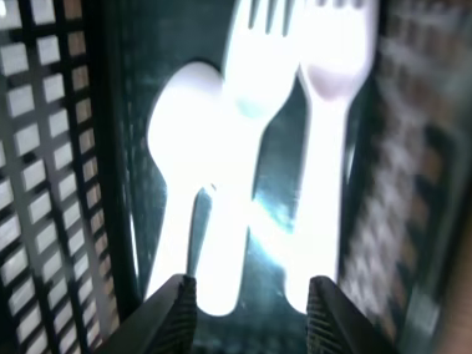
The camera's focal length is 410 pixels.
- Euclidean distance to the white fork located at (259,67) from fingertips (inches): 3
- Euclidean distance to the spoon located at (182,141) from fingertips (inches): 3
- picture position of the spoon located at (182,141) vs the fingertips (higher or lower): higher
